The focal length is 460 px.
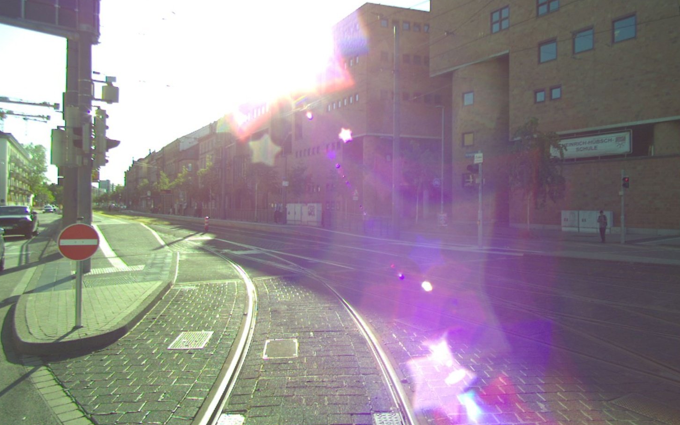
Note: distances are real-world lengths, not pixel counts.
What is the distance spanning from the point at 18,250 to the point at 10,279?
9115 mm

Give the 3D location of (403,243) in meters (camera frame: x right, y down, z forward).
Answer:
(2.48, 1.19, 18.16)

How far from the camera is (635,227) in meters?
27.3

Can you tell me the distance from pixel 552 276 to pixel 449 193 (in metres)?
37.2

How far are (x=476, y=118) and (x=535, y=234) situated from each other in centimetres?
1388

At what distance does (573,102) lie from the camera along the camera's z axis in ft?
99.6

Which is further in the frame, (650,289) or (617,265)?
(617,265)

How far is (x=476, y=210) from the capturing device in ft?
123

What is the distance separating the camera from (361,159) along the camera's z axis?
50541mm

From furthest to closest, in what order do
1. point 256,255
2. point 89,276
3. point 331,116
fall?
point 331,116 > point 256,255 > point 89,276

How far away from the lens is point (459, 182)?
38901mm

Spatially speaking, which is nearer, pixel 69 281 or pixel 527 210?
pixel 69 281

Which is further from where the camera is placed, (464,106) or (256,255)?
(464,106)

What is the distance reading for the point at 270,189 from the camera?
197 feet

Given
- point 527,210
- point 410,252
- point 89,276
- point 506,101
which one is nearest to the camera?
point 89,276

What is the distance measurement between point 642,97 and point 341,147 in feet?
94.4

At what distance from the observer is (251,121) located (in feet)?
245

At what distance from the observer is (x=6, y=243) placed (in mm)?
12015

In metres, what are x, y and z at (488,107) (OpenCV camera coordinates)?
(12.02, -8.26, 36.92)

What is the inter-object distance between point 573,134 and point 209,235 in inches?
964

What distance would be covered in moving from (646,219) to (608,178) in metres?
3.22

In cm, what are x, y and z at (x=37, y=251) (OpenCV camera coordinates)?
(-1046, 129, 1641)

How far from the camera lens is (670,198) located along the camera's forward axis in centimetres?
2573
